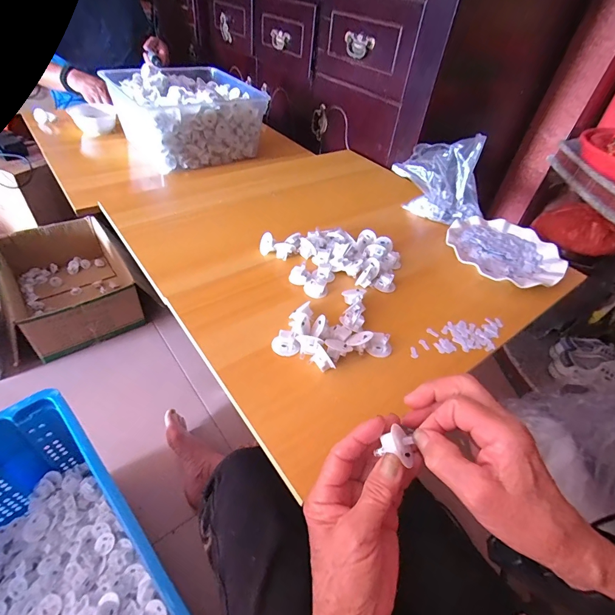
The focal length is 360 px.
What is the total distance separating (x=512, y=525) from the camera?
22.6 centimetres

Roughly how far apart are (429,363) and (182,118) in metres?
0.696

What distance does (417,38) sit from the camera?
2.355ft

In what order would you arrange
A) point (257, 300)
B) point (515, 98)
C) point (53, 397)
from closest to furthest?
point (257, 300) < point (53, 397) < point (515, 98)

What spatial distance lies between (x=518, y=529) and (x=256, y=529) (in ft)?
0.760

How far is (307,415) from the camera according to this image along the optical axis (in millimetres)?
362

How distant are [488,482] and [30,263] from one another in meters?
1.432

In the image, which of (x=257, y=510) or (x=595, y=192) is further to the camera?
(x=595, y=192)

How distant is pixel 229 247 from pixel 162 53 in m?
1.085

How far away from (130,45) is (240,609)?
64.99 inches

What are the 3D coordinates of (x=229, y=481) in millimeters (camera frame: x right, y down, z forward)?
(-83, 185, 379)

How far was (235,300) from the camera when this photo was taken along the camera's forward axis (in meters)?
0.479

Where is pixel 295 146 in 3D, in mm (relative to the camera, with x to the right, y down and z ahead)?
(-36, -466, 1026)

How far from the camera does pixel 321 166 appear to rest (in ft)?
2.638

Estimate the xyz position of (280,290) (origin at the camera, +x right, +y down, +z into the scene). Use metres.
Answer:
(-0.038, -0.024, 0.503)

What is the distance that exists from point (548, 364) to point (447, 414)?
3.391ft

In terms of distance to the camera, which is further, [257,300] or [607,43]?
[607,43]

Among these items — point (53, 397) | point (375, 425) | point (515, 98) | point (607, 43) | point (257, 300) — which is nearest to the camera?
point (375, 425)

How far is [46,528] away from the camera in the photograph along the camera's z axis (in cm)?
63.0

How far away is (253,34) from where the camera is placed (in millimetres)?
1150

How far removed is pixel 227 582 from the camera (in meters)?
0.326

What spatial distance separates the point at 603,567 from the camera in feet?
0.725

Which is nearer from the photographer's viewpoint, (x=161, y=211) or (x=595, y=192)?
(x=161, y=211)
